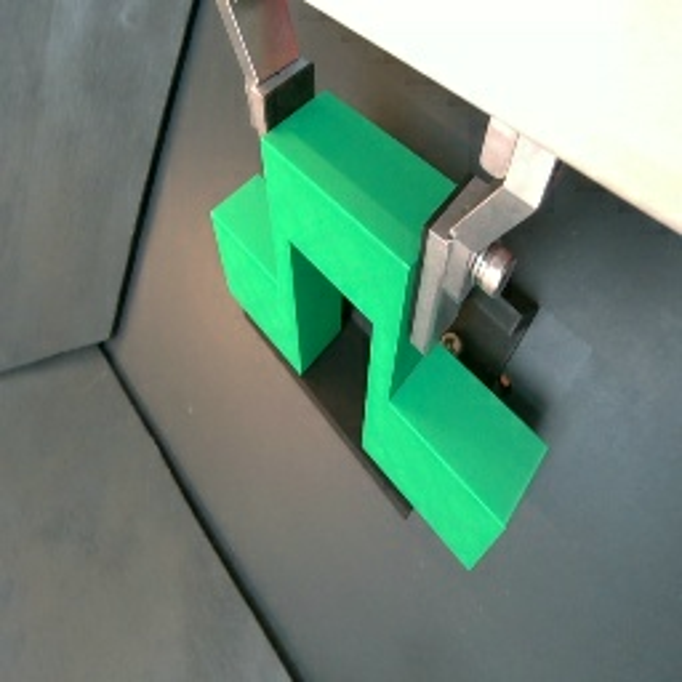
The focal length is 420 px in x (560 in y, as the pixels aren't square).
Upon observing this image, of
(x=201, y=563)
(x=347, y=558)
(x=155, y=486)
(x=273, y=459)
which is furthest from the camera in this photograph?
(x=155, y=486)

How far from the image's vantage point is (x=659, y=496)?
0.545ft

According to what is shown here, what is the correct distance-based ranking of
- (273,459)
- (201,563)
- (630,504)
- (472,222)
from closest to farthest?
(472,222)
(630,504)
(273,459)
(201,563)

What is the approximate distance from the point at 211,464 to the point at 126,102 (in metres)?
0.21

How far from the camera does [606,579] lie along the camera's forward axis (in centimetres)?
17.8

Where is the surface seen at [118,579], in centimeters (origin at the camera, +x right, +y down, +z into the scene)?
(-15.8, 13.2, 30.2)

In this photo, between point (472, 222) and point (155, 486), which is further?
point (155, 486)

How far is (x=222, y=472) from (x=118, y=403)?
0.393 ft

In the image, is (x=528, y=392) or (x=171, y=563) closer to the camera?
(x=528, y=392)

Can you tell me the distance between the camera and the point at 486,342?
18.9cm

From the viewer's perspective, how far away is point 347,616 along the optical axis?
0.836 ft

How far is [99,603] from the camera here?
296mm

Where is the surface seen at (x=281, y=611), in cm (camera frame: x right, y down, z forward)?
(-3.6, 14.1, 28.6)

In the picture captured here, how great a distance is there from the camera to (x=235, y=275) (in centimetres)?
21.6

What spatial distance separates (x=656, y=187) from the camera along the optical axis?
0.198ft

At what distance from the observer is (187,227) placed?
31.0cm

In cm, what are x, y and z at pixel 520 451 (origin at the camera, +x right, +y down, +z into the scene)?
(6.7, 3.0, 14.8)

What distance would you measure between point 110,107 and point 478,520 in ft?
1.03

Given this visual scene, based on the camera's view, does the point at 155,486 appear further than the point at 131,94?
Yes

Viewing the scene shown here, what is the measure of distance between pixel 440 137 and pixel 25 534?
0.36 m

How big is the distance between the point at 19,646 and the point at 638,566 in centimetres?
37.4

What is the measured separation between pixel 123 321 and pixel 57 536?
0.14 meters

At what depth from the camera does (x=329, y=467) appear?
0.25m
